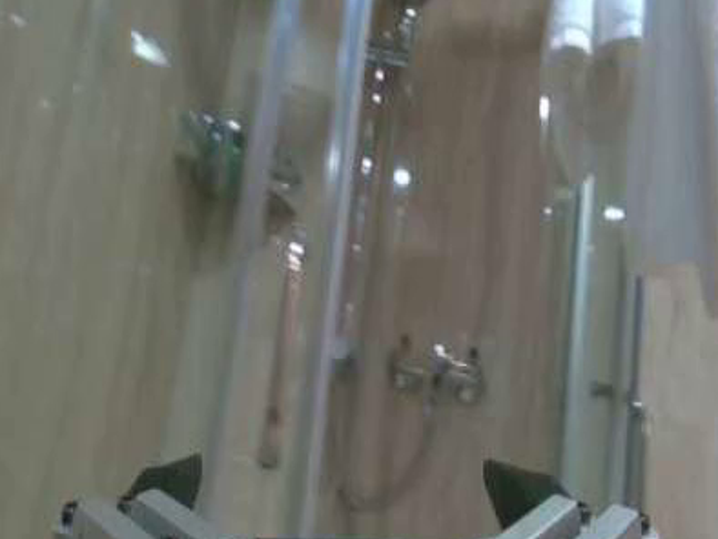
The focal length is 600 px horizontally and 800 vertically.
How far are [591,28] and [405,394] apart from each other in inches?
27.89

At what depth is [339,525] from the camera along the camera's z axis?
1.215m

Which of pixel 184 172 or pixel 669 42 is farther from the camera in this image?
pixel 184 172

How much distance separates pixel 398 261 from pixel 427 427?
27.6cm

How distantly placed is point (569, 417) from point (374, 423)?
0.389 meters

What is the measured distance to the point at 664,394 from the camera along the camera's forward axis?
4.082ft

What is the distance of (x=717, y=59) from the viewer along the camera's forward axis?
0.636 metres

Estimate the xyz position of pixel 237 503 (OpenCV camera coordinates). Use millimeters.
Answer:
(-100, 147, 490)

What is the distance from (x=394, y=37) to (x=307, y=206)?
3.184ft

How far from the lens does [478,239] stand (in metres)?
1.321

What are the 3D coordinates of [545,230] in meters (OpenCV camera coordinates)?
(0.404, -0.062, 1.315)

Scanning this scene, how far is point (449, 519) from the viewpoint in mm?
1208

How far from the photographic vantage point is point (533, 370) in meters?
1.260

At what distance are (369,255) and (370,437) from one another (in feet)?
0.981

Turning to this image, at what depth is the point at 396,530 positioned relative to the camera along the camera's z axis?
1212mm

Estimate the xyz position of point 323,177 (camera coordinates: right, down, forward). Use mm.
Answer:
(-31, -63, 549)

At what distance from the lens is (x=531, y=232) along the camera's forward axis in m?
1.316

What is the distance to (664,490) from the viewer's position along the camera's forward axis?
120.7 cm

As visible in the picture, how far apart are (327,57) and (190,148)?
719 mm

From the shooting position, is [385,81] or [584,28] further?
[385,81]

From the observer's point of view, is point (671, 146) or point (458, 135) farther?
point (458, 135)
